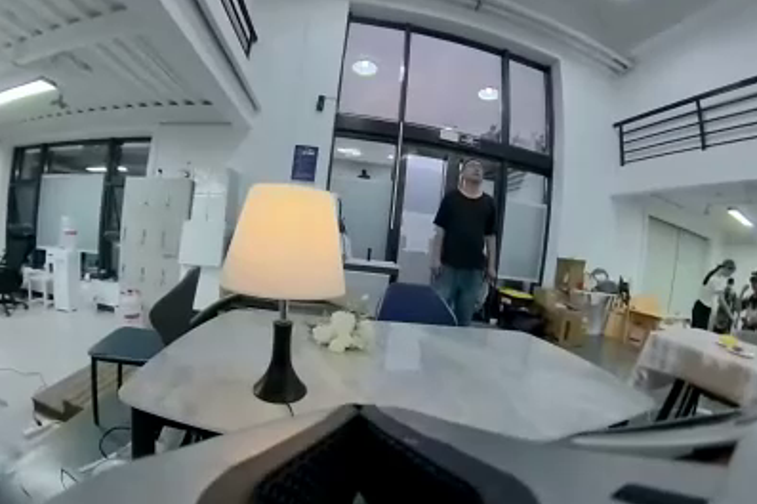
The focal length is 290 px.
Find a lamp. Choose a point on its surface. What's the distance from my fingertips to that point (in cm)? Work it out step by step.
Where the fingertips would meet: pixel (369, 395), depth ≈ 11.0 cm
Lamp: pixel (283, 254), depth ≈ 41.2 cm
Ahead = object depth − fingertip depth = 41.2 − 11.0 = 30.2 cm
Right of the fingertips ≈ -10.5 cm
Down from the fingertips ≈ -6.5 cm
Straight-line distance = √(ahead² + right² + down²) = √(30.2² + (-10.5)² + (-6.5)²) = 32.6 cm
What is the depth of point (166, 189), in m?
3.068
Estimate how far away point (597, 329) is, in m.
3.675
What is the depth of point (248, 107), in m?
3.226
